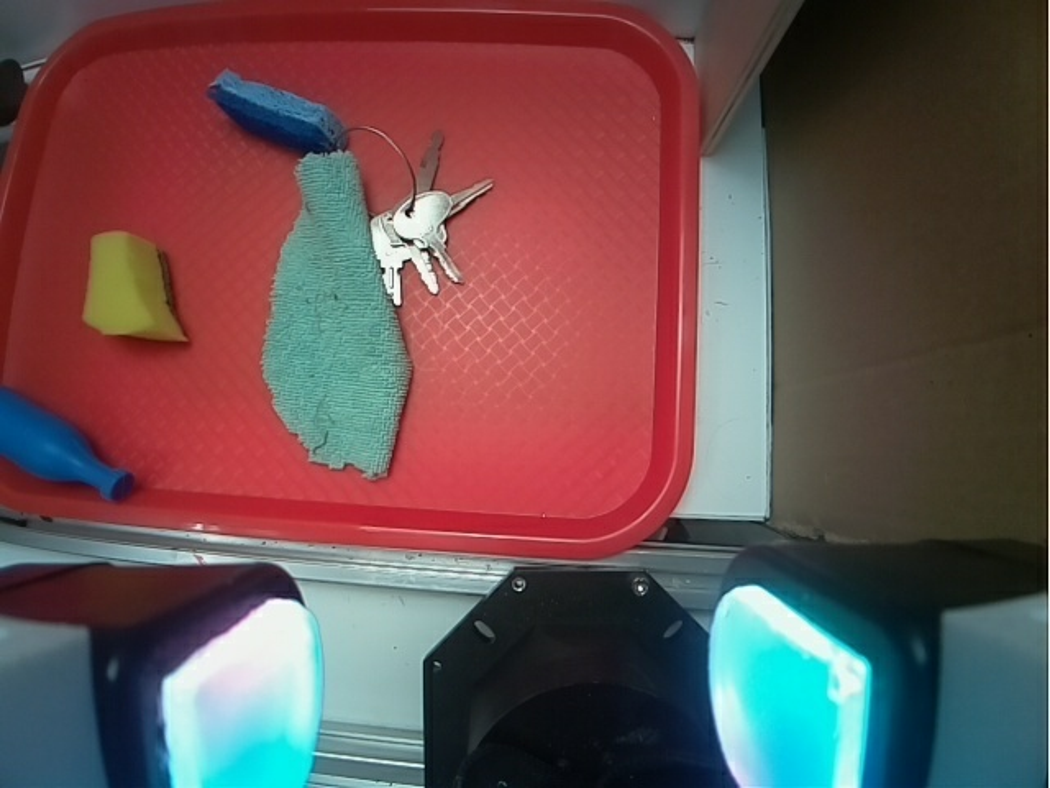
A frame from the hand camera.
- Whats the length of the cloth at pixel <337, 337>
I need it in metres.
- 0.145 m.
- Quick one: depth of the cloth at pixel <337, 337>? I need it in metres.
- 0.290 m.
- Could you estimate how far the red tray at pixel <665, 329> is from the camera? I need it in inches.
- 11.6 in.
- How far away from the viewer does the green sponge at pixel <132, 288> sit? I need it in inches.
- 10.7 in.
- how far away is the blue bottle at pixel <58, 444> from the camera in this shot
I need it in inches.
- 10.8 in.
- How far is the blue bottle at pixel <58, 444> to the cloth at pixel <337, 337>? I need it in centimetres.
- 16.1 cm.
